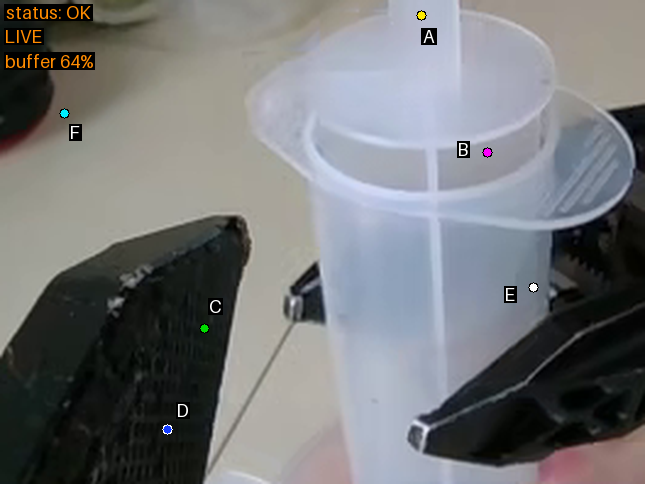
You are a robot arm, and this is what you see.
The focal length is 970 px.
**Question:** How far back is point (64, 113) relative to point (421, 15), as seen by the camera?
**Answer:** roughly 41.8 centimetres

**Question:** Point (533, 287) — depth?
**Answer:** roughly 15.2 centimetres

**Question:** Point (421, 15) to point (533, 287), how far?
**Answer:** roughly 4.7 centimetres

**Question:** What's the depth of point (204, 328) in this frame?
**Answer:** roughly 9.2 centimetres

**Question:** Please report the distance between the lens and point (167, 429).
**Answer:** roughly 8.3 centimetres

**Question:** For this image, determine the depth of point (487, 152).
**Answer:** roughly 13.3 centimetres

